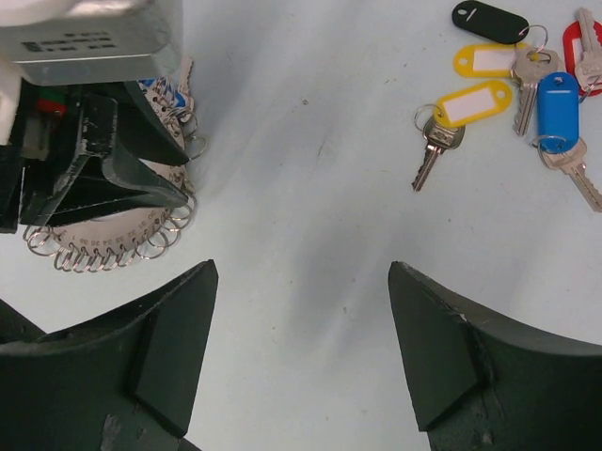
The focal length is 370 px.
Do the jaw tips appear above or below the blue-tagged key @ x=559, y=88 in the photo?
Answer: The jaw tips appear below the blue-tagged key @ x=559, y=88 in the photo.
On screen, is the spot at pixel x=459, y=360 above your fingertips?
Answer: No.
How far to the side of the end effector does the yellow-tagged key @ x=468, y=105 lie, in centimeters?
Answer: 10.4 cm right or so.
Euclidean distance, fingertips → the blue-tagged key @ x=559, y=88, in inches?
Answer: 7.7 in from the fingertips.
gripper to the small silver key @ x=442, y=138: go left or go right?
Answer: right
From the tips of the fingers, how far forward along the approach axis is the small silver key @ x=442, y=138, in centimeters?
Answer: Still 11.1 cm.
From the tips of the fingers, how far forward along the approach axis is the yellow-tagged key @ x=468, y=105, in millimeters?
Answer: About 124 mm, forward only.
